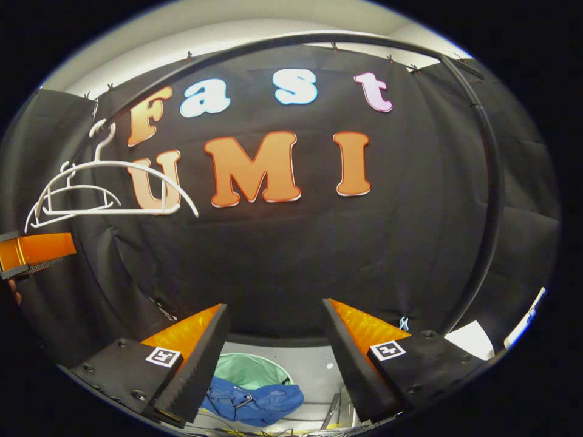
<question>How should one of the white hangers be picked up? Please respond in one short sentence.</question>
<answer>Grip the hanger by its hook or neck and lift it gently off whatever it hangs on.</answer>
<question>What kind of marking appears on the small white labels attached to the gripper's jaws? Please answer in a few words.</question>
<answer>Black-and-white square marker patterns</answer>
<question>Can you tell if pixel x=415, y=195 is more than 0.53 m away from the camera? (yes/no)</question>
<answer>yes</answer>
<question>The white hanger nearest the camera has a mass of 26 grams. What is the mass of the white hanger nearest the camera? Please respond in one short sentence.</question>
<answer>The white hanger nearest the camera has a mass of 26 grams.</answer>
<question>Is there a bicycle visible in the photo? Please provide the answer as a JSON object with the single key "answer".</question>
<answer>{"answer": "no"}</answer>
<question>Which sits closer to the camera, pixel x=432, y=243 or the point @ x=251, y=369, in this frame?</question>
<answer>the point @ x=251, y=369</answer>
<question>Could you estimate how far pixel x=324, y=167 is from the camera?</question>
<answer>0.795 m</answer>
